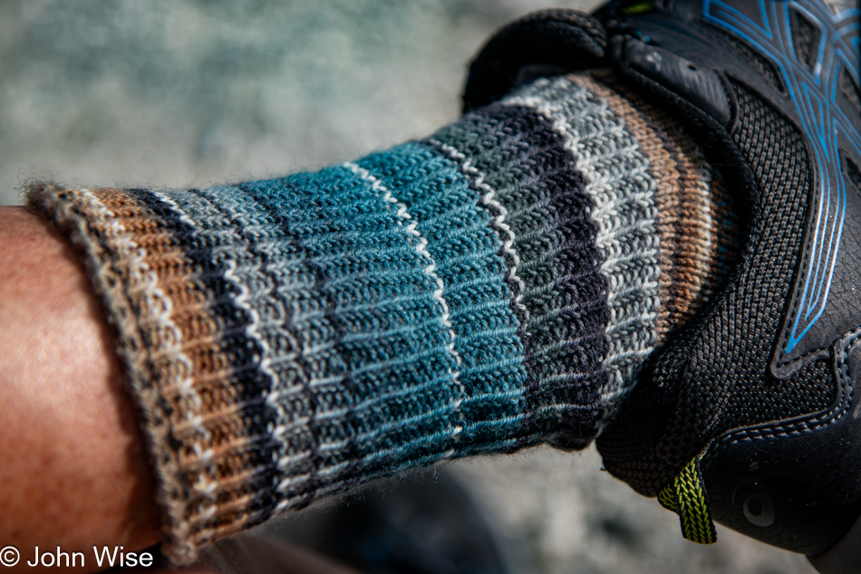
Input: What's the minimum gripper opening that fits around the striped knit sock?
Output: 74mm
Input: Can you tell how far the striped knit sock is from the camera?
Output: 197mm
